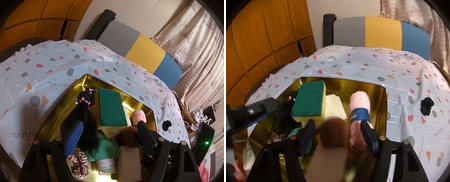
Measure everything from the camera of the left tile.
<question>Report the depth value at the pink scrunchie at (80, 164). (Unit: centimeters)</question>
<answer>Looks like 11.6 cm.</answer>
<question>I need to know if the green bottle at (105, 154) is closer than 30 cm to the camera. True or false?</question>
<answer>True</answer>
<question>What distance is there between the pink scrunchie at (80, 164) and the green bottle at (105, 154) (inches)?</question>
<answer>Estimated: 2.1 in.</answer>
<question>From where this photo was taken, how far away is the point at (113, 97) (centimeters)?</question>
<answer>Roughly 22.7 cm.</answer>
